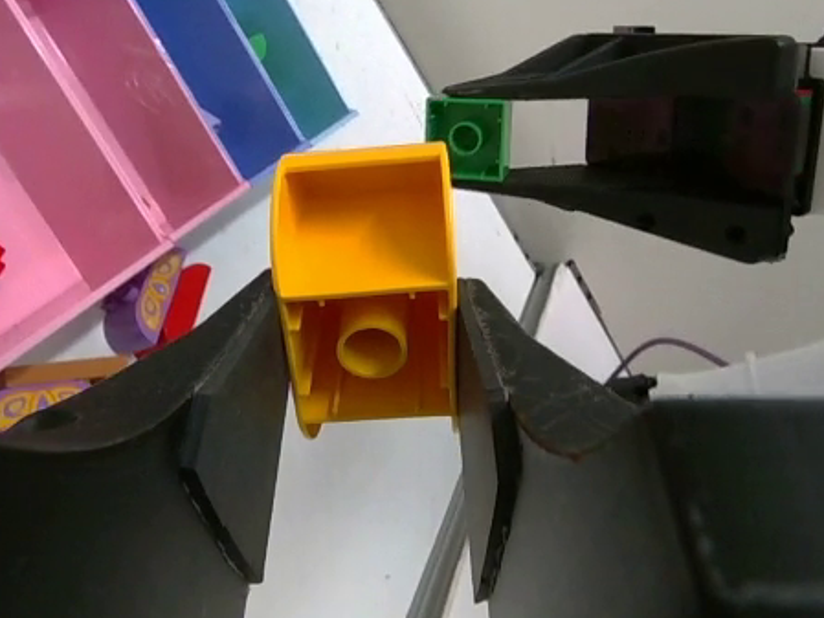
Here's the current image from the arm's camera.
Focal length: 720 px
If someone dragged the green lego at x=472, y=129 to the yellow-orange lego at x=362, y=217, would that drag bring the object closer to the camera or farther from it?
closer

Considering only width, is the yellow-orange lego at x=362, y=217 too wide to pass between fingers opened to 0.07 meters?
nope

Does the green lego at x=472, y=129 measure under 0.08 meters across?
yep

